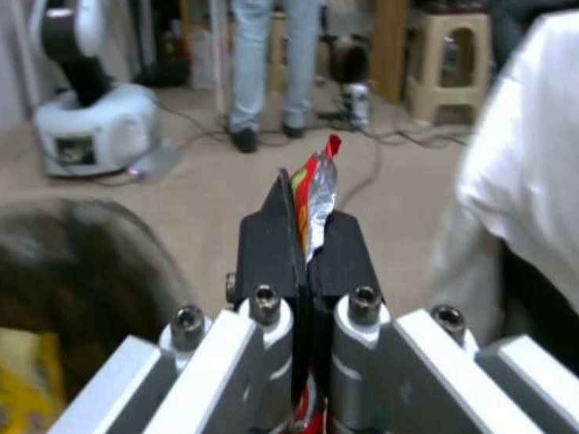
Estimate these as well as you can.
In this photo, of the spot at (473, 166) and the spot at (405, 162), the more distant one is the spot at (405, 162).
Judging by eye, the spot at (52, 182) is 1.5 meters from the camera.
Of the spot at (354, 154) and the spot at (72, 60), the one farther from the camera is the spot at (354, 154).
Of the spot at (418, 134) and the spot at (329, 20), the camera is farther from the spot at (329, 20).
As the crow flies, the spot at (52, 182) to the spot at (473, 166) is 1.6 meters.
